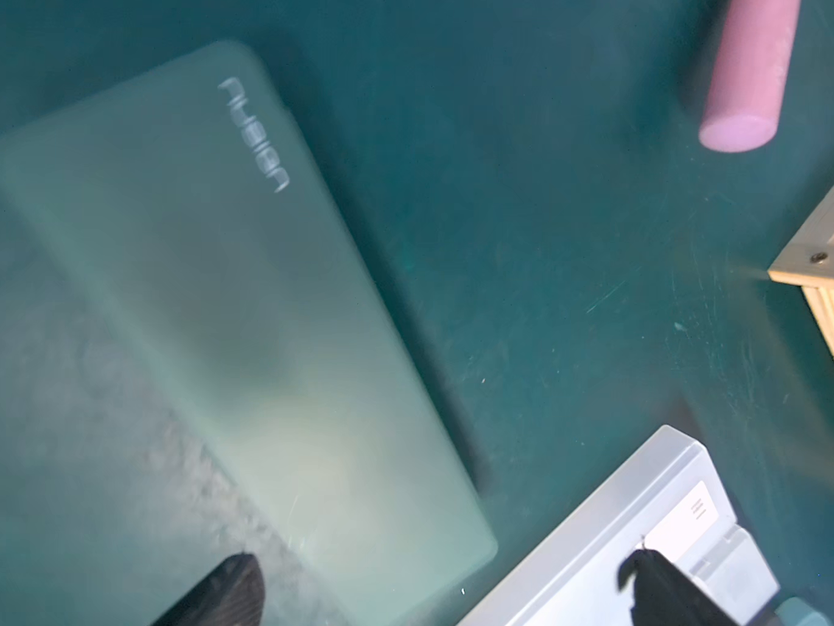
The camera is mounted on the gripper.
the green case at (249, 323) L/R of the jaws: left
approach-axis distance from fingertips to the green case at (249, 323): 5.0cm
